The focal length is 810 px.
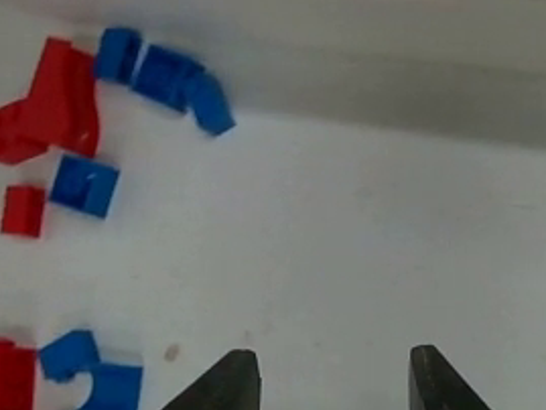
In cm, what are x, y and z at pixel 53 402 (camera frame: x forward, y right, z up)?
(24.6, -6.6, -6.0)

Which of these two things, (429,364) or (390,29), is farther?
(390,29)

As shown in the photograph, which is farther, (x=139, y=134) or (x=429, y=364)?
(x=139, y=134)

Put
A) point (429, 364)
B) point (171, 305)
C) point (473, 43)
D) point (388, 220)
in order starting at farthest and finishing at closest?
point (171, 305) > point (388, 220) > point (473, 43) > point (429, 364)

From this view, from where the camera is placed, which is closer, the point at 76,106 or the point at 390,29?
the point at 390,29

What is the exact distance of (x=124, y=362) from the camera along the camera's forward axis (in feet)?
0.782

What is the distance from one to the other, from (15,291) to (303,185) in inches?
4.04

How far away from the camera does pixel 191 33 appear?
9.61 inches

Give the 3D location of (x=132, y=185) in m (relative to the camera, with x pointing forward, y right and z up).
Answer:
(0.250, -0.042, 0.005)

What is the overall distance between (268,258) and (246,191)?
0.82 inches

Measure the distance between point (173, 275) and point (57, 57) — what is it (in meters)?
0.075

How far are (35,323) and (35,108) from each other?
66 millimetres

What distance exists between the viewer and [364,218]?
8.43 inches

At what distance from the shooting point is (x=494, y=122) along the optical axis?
0.203m

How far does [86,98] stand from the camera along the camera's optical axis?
257mm

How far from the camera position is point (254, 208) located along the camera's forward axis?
23.0 cm

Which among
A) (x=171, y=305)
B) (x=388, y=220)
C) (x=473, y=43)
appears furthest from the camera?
(x=171, y=305)

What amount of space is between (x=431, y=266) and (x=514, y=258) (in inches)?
0.84

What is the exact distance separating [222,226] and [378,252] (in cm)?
4.8

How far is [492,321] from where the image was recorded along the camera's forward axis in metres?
0.193

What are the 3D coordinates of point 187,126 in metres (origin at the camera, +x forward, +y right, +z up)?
(0.245, -0.025, 0.023)

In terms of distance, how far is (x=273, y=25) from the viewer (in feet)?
0.700

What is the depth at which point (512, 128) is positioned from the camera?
20.1 centimetres
